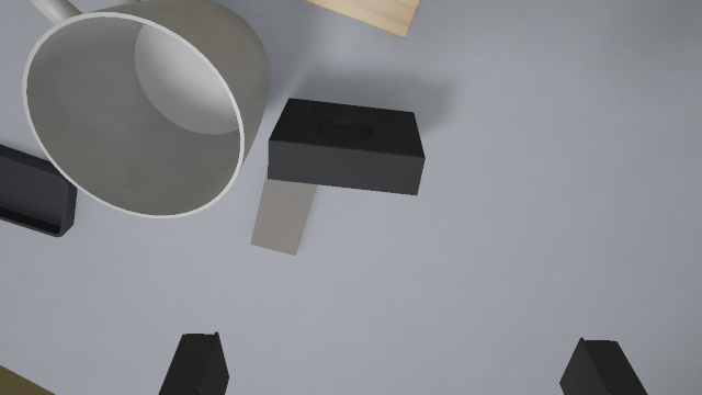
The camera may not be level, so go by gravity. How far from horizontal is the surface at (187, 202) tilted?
89°
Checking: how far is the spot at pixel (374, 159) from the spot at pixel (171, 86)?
12 cm
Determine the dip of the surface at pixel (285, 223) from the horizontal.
0°
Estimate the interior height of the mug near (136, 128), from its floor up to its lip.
8 cm
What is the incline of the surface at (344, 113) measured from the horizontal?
89°
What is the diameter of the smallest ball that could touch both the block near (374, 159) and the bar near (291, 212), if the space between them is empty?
2 cm
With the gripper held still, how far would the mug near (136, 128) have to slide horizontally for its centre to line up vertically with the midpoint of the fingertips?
10 cm
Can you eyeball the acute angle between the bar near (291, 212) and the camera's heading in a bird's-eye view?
13°
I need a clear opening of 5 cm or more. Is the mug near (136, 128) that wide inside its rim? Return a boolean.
true
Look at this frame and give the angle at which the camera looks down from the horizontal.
59°
